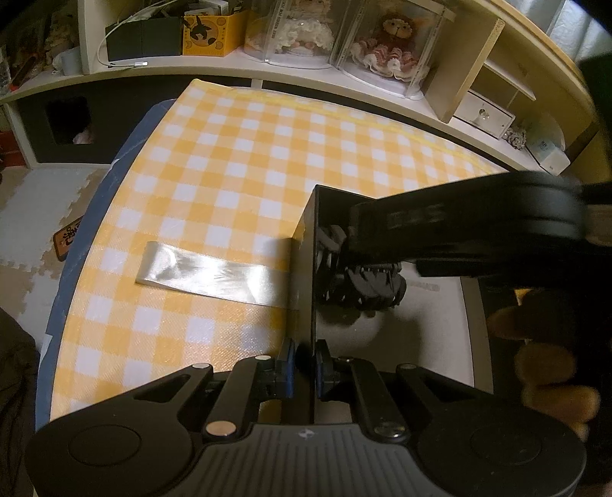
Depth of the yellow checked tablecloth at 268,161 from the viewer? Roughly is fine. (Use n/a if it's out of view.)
That's 0.27 m.
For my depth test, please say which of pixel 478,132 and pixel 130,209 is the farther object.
Pixel 478,132 is the more distant one.
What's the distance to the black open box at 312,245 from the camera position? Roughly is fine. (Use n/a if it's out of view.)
0.16 m, roughly.
